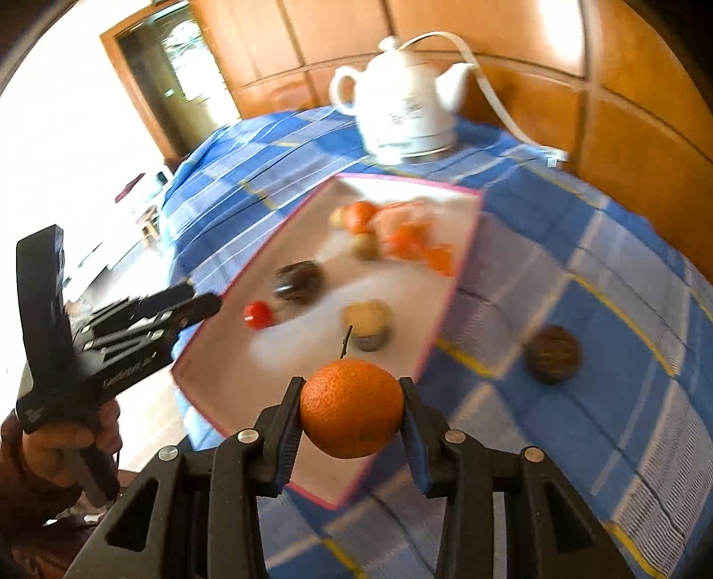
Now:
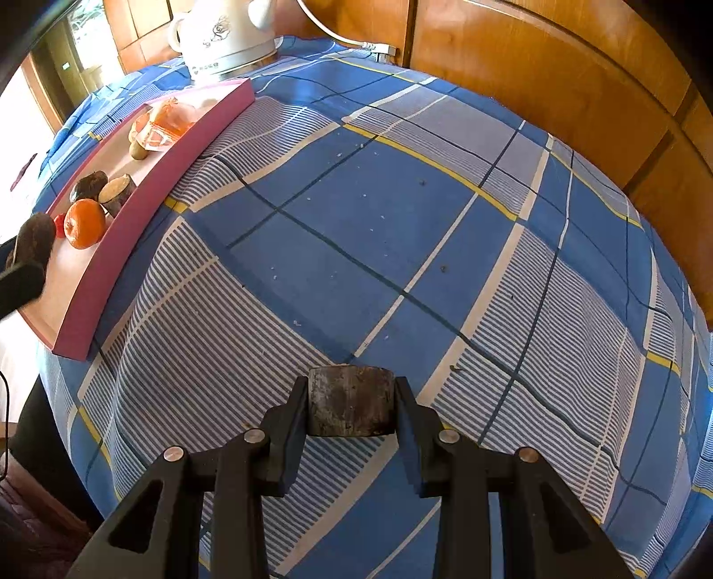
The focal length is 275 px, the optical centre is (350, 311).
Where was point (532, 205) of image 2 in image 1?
[682, 358]
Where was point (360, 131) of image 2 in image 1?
[586, 285]
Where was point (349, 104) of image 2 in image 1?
[565, 242]
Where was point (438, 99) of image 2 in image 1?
[620, 234]
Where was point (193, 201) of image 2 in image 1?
[490, 365]
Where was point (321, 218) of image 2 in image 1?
[580, 390]
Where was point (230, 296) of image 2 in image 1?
hidden
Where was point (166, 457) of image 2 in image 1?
on the gripper
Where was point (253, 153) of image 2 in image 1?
[516, 303]
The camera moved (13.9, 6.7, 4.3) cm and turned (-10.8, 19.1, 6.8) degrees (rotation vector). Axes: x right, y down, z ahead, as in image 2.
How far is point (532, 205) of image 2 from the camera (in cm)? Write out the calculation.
In image 1: (682, 358)
Lens distortion: too large to triangulate
Depth ≈ 17.5 cm
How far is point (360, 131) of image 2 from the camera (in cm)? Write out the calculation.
In image 1: (586, 285)
Lens distortion: too large to triangulate
Depth ≈ 19.9 cm
